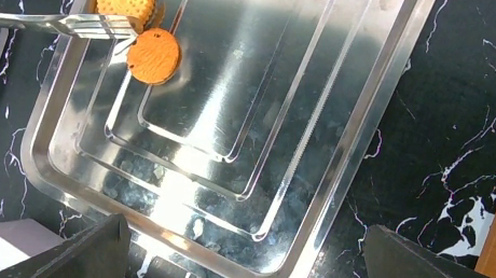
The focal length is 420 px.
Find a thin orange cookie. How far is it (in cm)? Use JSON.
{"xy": [154, 53], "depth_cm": 32.5}
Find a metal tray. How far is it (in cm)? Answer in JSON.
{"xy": [226, 163], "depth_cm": 32.1}
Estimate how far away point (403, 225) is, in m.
0.292
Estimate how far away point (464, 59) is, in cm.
28.1
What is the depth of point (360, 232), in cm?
29.9
